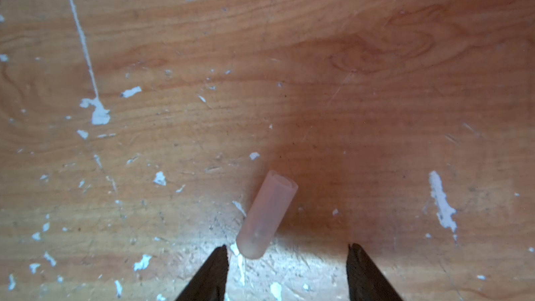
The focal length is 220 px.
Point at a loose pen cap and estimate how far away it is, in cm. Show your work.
Pixel: (268, 214)
Edge pixels: (244, 257), (284, 177)
Apparent size = √((284 - 244)² + (257 - 177)²) = 89 px
Physical size ≈ 4.3 cm
Depth = focal length · physical size / apparent size = 220 · 4.3 / 89 = 10.6 cm
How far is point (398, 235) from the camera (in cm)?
10.8
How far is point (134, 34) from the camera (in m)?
0.110
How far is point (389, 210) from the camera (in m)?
0.107
